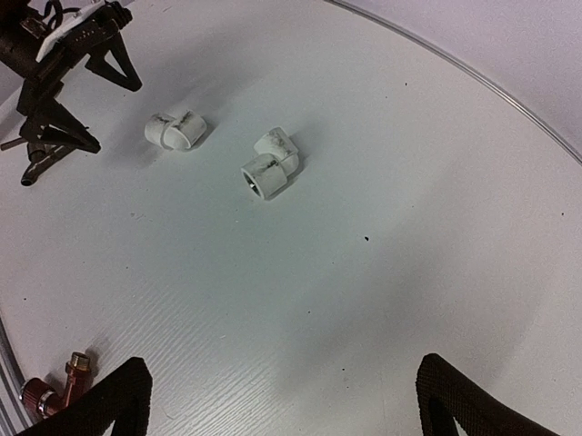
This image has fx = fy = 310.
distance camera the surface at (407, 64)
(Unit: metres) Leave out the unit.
0.379

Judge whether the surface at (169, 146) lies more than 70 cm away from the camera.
No

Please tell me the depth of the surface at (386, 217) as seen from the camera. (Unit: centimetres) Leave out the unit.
29.2

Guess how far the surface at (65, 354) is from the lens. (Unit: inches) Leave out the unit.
10.2

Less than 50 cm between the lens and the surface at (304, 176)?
Yes

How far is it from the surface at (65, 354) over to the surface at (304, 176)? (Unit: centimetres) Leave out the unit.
32.3

